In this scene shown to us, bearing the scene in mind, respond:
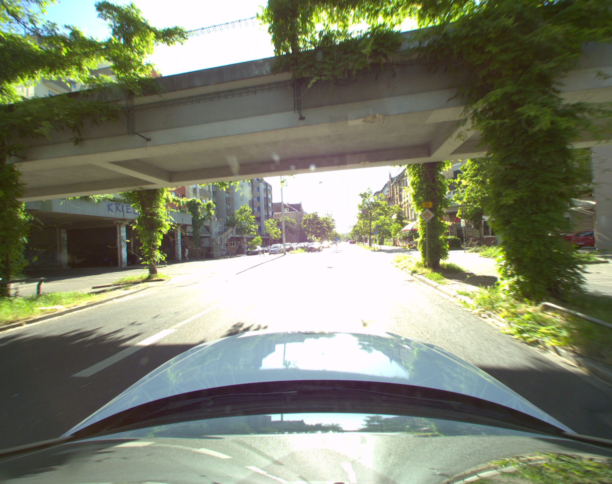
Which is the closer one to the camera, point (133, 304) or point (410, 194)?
point (133, 304)

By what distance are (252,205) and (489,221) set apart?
60484 millimetres

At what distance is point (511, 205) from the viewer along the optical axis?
461cm

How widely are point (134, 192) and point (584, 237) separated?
31.2 meters

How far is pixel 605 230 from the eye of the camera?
40.2 ft

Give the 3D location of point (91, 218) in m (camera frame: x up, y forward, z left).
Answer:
(2.06, 21.40, 20.46)

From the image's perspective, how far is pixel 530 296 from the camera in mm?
4480

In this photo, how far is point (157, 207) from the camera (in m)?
12.3

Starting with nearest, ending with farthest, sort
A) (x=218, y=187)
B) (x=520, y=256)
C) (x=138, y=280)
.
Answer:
1. (x=520, y=256)
2. (x=218, y=187)
3. (x=138, y=280)

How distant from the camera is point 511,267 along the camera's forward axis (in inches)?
185

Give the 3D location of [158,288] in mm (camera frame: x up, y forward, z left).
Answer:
(-1940, 9454, 6266)

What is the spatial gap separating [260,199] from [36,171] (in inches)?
2495

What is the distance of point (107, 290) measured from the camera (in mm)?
9877

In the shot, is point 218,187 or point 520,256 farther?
point 218,187

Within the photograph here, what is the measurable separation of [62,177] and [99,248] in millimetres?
29066

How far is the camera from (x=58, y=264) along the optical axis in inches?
961

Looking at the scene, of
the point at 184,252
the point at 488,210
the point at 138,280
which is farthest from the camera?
the point at 184,252

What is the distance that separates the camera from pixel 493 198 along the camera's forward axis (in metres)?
4.91

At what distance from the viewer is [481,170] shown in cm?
536

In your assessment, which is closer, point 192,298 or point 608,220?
point 192,298

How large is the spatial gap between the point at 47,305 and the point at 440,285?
1112 cm

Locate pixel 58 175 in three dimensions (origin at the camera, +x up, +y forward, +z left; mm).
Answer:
(2958, 10572, 11632)

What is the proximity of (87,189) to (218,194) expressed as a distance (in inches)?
1821
